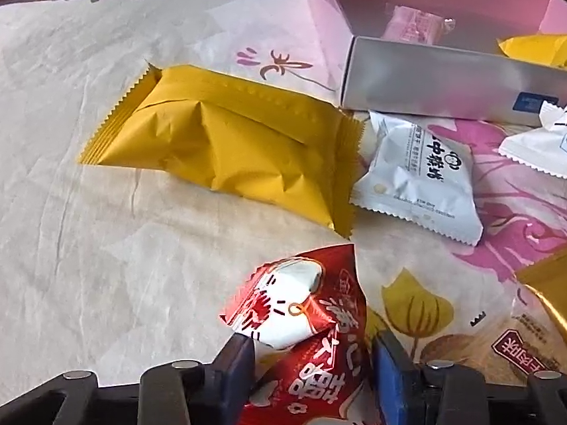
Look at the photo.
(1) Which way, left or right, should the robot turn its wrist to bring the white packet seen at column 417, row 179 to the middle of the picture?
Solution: right
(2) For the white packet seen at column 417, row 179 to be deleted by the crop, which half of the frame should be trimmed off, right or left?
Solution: right
